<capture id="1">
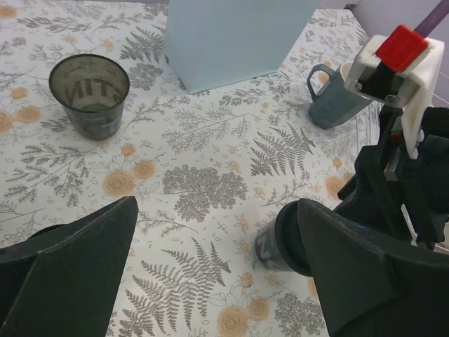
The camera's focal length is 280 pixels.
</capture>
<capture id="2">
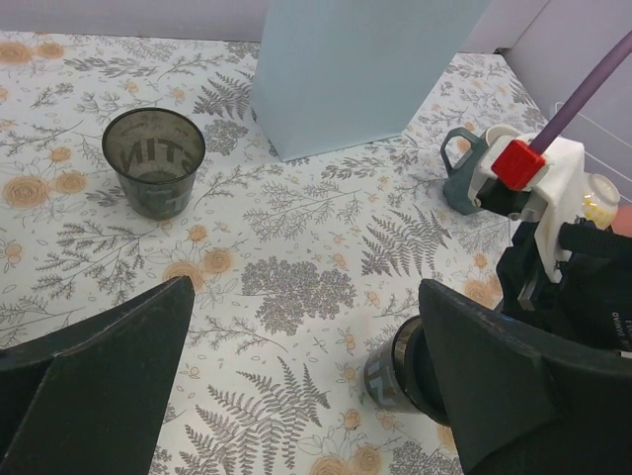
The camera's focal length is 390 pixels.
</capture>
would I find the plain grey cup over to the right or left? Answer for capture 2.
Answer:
left
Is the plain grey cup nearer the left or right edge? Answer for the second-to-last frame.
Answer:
left
